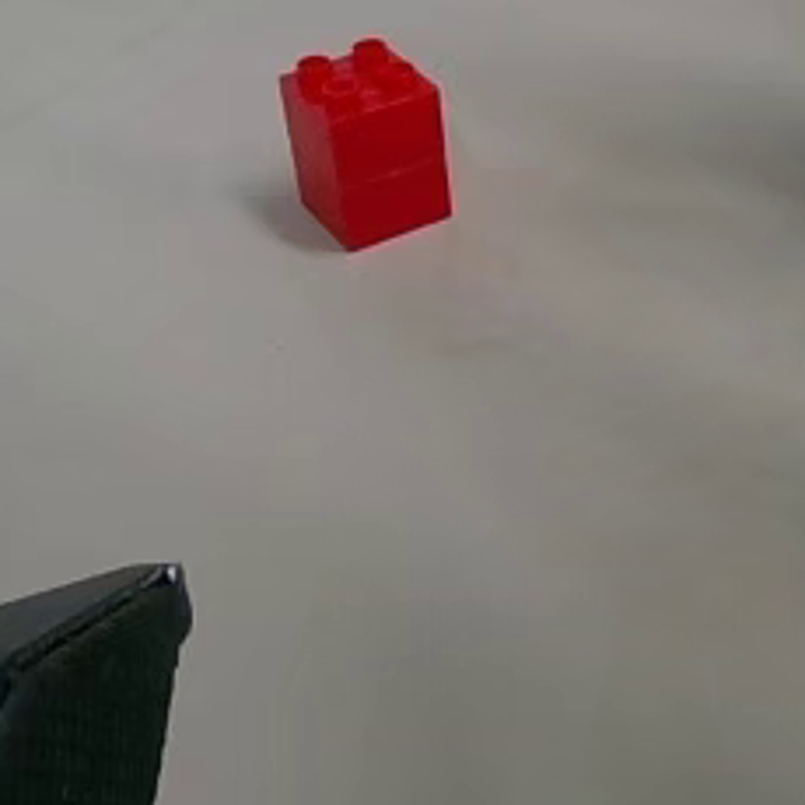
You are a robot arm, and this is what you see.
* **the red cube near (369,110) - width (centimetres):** 3.8
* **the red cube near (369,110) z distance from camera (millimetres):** 327
